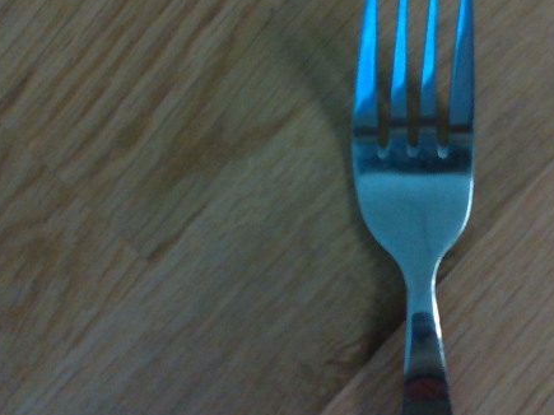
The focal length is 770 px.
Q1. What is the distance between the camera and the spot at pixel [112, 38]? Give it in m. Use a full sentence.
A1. The distance from the camera to the spot at pixel [112, 38] is 0.178 m.

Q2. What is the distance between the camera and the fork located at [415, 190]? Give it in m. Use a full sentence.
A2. The distance from the camera to the fork located at [415, 190] is 0.169 m.

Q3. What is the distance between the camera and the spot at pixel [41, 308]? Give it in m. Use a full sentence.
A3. The distance from the camera to the spot at pixel [41, 308] is 0.176 m.

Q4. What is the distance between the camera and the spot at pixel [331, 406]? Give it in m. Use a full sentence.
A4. The distance from the camera to the spot at pixel [331, 406] is 0.173 m.

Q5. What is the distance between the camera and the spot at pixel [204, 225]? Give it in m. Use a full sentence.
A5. The distance from the camera to the spot at pixel [204, 225] is 0.175 m.

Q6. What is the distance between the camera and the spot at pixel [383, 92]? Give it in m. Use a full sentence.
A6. The distance from the camera to the spot at pixel [383, 92] is 0.173 m.

